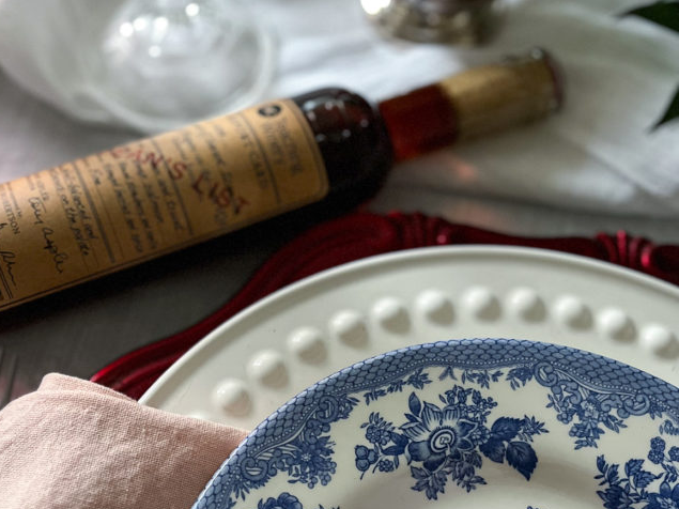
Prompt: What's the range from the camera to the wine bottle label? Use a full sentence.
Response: The z-distance from the camera to the wine bottle label is 47.4 cm.

